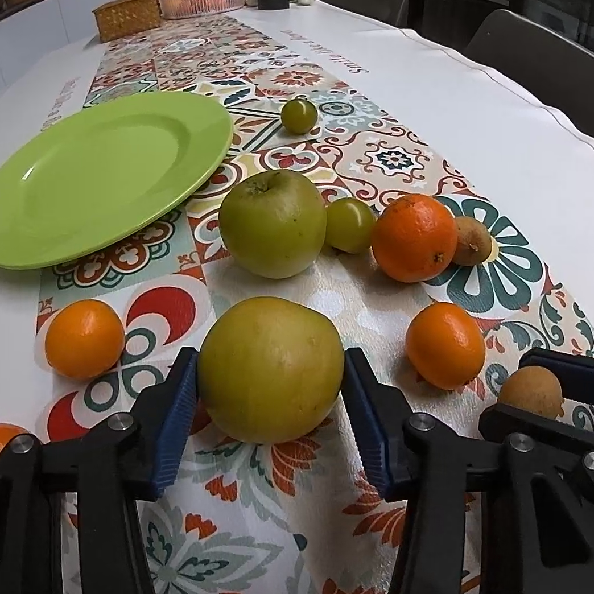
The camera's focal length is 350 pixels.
**Question:** Scanning this image right to left, as in Arabic, would you reach the wicker box at [133, 14] after or before the centre? Answer in JSON.
**Answer:** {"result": "after"}

**Question:** Which way do you tap the brown fruit at [474, 240], left or right in this view, to open the gap between it and the green apple at [272, 220]? Answer in JSON.
**Answer:** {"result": "right"}

**Question:** If the brown fruit at [474, 240] tows the green apple at [272, 220] behind it, which way is the pair heading in the image, left or right? Answer in JSON.
**Answer:** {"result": "right"}

**Question:** If the camera pans left, does the wicker box at [133, 14] leave the frame later or earlier than whatever is at the centre right now? Answer in JSON.
**Answer:** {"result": "later"}

